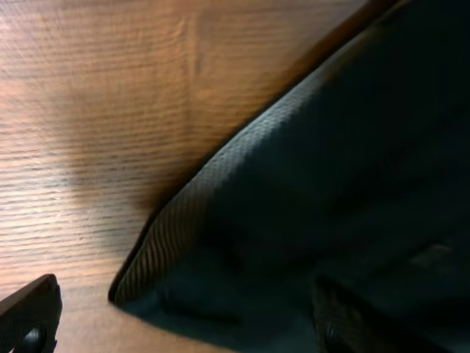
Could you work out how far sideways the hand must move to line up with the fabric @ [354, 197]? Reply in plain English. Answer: Approximately 6.4 cm to the right.
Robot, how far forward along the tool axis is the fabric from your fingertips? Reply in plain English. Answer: 3.3 cm along the approach axis.
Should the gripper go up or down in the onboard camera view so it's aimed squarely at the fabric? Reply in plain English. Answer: Should be up.
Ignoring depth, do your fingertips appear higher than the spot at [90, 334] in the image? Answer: Yes.
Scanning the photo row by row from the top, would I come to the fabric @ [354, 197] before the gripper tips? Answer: Yes.
